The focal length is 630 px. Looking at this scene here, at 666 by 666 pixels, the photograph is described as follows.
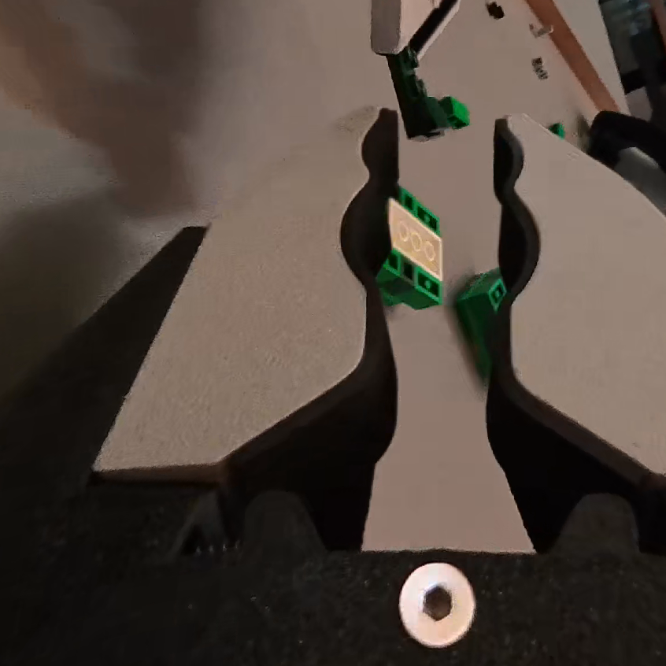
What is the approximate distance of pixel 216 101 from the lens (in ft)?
0.538

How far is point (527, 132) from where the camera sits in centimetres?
10.6

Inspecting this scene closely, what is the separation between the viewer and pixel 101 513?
0.070 meters

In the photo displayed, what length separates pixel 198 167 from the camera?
15.7cm

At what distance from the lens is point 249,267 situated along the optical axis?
0.294 feet
